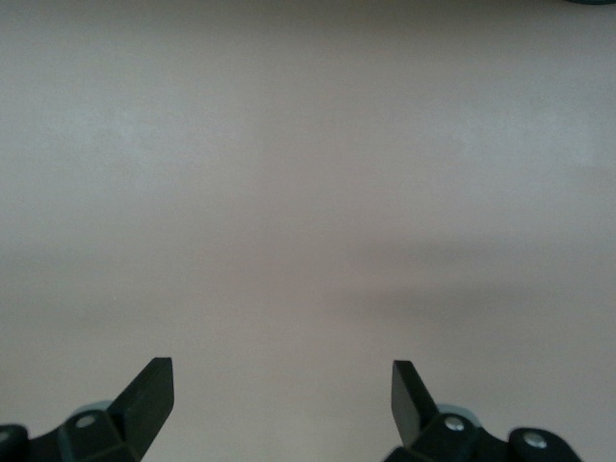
Measure how far the surface at (485, 24) and the surface at (179, 230) are from each other. [metres] Leave out the unit. -> 0.525
Estimate depth: the surface at (197, 40). [metres] Leave out the unit. -> 0.508
I'd like to know the distance between the surface at (64, 319) and the surface at (4, 322). [metres] Leave out the unit. -> 0.089
Could you tell me how far apart the surface at (212, 441) and the surface at (197, 40) really are? [metres] Leave out the unit. -> 0.609
What depth does the camera see the surface at (212, 441) at? [metres] Leave out the unit. -> 0.600
From the viewpoint of this shot, is the surface at (485, 24) under 0.9 metres away? Return a boolean. -> true
For this image, determine the depth of the surface at (67, 231). [metres] Leave out the unit. -> 0.542
